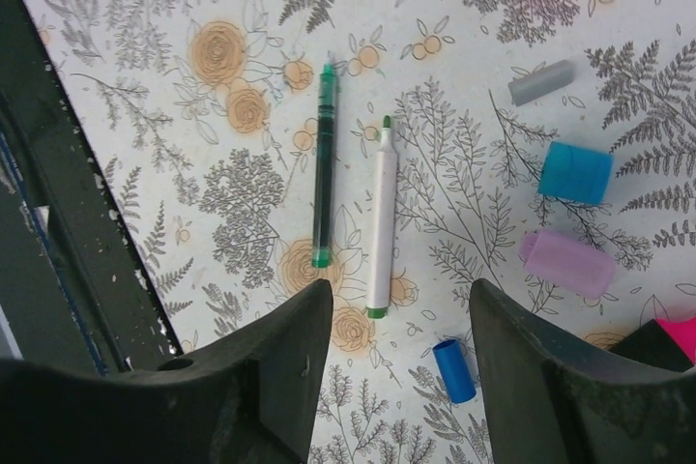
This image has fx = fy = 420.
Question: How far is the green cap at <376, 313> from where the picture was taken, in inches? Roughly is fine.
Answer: The range from the camera to the green cap at <376, 313> is 9 in.

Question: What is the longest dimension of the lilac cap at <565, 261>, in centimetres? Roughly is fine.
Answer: The estimate for the length of the lilac cap at <565, 261> is 5 cm.

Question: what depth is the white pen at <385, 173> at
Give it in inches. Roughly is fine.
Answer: Seen from the camera, the white pen at <385, 173> lies at a depth of 9 in.

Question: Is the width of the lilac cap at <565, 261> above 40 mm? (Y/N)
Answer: N

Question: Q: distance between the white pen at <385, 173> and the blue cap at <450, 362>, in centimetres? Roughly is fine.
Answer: Straight-line distance, the white pen at <385, 173> to the blue cap at <450, 362>: 11 cm.

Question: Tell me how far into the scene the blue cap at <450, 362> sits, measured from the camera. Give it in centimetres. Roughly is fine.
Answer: The camera is separated from the blue cap at <450, 362> by 22 cm.

